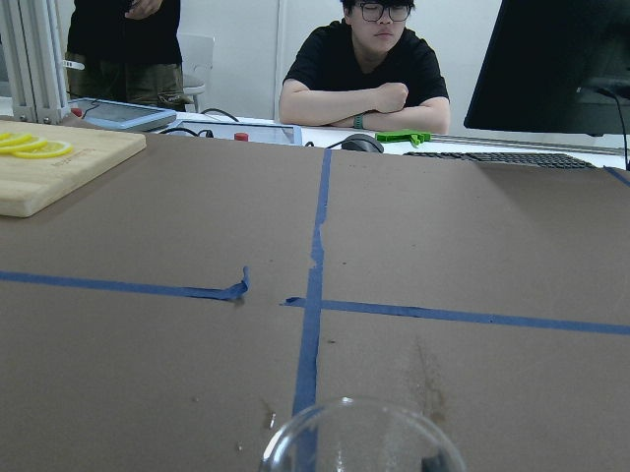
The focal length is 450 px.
Pixel x=380, y=425 lies at roughly 207 millimetres from the camera.
The additional distance from the camera to pixel x=129, y=255, beyond pixel x=44, y=451, is 150 millimetres.
The camera is separated from pixel x=485, y=307 by 305 millimetres.
The camera depth at pixel x=402, y=218 is 436 millimetres.
Between pixel x=315, y=151 and pixel x=349, y=204, the more distant from the lens is pixel x=315, y=151.
